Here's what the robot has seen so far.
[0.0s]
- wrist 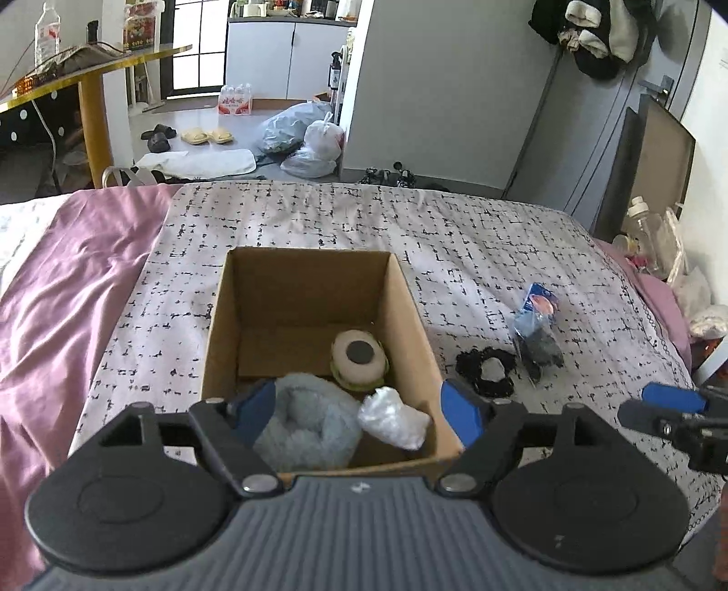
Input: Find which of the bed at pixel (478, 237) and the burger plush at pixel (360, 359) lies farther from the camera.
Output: bed
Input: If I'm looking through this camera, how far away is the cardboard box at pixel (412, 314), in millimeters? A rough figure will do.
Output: 262
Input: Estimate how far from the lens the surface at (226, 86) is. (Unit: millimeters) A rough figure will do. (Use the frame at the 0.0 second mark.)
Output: 1916
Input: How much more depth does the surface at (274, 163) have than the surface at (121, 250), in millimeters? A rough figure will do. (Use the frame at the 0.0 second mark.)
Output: 1137
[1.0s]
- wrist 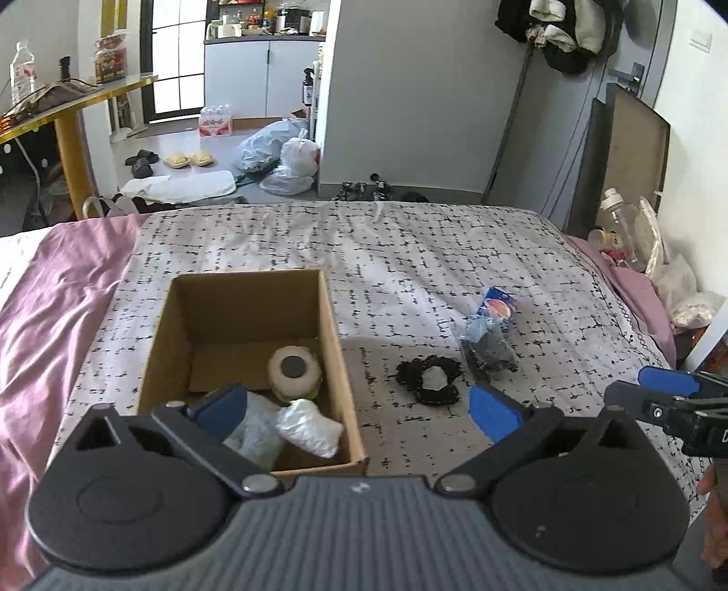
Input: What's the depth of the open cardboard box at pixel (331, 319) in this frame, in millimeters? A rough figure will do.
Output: 280
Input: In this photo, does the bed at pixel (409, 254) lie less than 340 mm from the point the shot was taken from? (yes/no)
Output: no
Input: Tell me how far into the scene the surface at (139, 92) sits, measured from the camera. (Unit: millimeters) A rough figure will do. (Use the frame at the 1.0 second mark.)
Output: 2065
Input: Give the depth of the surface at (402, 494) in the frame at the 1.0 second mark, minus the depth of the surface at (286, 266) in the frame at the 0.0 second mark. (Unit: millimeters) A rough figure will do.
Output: -246
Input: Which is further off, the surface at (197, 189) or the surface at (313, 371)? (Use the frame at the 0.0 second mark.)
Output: surface at (197, 189)
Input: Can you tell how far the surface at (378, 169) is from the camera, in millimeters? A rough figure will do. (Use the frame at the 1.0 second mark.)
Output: 1550
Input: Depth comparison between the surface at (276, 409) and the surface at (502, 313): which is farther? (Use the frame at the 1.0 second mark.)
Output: surface at (502, 313)
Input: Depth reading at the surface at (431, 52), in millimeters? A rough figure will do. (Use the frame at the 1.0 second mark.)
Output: 1144
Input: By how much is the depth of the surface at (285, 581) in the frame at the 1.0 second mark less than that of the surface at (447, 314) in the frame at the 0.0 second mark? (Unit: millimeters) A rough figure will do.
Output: 380
